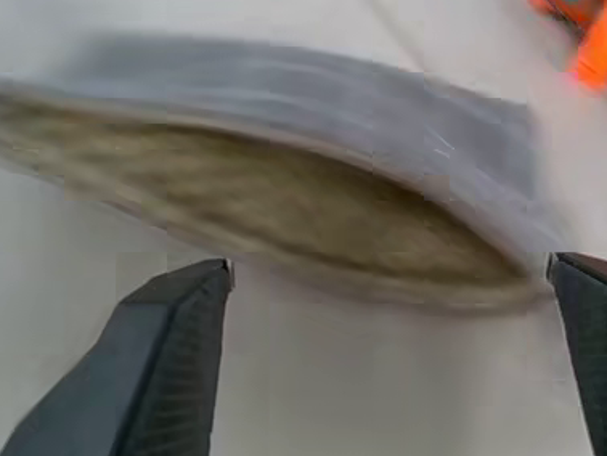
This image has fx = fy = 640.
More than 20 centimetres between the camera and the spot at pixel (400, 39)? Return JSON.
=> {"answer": true}
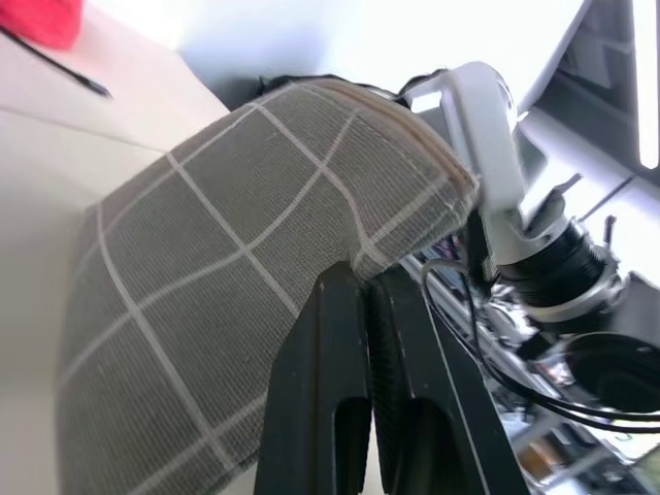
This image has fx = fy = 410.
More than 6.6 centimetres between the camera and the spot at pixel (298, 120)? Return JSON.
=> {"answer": true}
